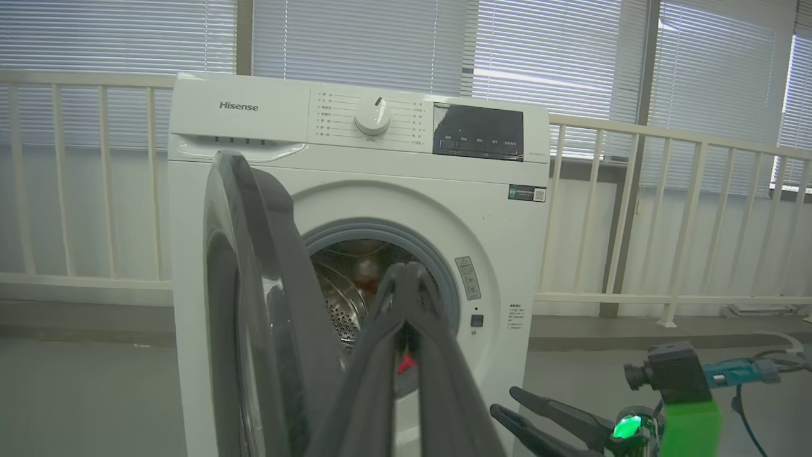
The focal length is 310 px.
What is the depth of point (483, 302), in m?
0.540
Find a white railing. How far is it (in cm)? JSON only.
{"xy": [672, 297], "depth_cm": 149.7}
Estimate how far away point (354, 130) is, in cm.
45.7
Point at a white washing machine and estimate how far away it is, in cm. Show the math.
Position in the image: (410, 172)
Edge pixels: (173, 264), (537, 277)
Span in pixels = √((537 − 173)² + (277 − 264)²) = 364 px
Real span ≈ 58.4 cm
Depth = focal length × real span ÷ span in pixels = 310 × 58.4 ÷ 364 = 49.7 cm
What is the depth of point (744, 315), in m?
1.594
